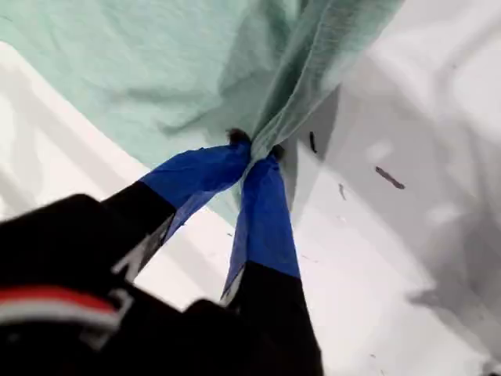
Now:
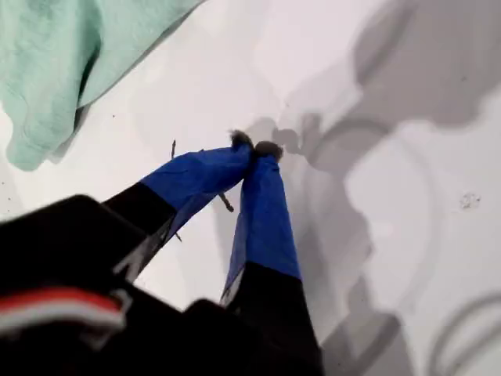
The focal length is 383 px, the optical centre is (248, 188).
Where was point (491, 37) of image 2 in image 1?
out of view
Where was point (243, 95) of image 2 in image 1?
[399, 71]
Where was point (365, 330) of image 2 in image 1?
out of view
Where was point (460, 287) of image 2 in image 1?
out of view
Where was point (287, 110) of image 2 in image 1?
[461, 73]
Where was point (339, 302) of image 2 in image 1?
out of view
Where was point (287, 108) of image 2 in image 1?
[461, 71]
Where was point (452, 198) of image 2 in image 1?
out of view
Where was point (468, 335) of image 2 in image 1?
out of view
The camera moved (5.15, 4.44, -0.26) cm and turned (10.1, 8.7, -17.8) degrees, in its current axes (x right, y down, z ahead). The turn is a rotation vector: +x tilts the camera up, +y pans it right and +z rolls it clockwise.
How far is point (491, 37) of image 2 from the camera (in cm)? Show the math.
In image 1: out of view, so can't triangulate
Depth by eye ≈ 14.1 cm
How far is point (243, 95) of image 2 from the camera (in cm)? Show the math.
In image 1: (399, 71)
Lens distortion: small
Corrected for the turn = (399, 71) rotated by (-10.1, -8.7, 17.8) degrees = (349, 183)
Disparity in x = 349 - 243 = 106 px
Pixels from centre = 349 - 248 = 101 px
Depth = (focal length · move right - pixels from centre · move ahead) / disparity = (383 · 5.15 - 101 · (-0.26)) / 106 = (1972.45 - (-26.26)) / 106 = 1998.71 / 106 = 18.9 cm
